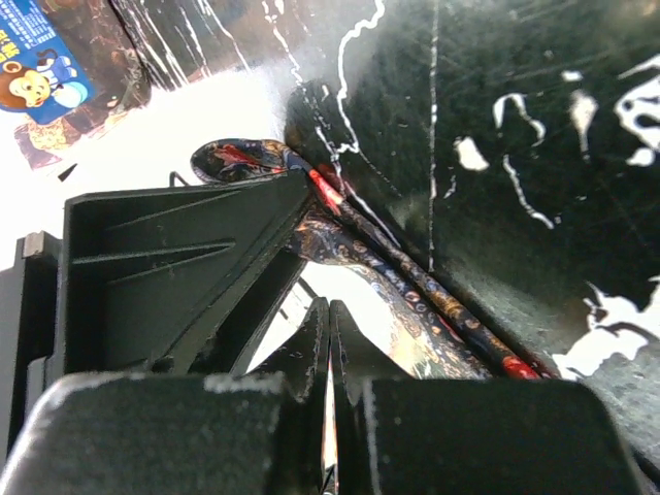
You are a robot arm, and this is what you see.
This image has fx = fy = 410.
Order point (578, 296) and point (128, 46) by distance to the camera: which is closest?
Point (578, 296).
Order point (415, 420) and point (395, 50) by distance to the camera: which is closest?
Point (415, 420).
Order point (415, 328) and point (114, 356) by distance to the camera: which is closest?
Point (114, 356).
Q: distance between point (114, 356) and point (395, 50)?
10.8 centimetres.
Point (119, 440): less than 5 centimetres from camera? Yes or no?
Yes.
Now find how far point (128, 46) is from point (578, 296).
39.4 centimetres.
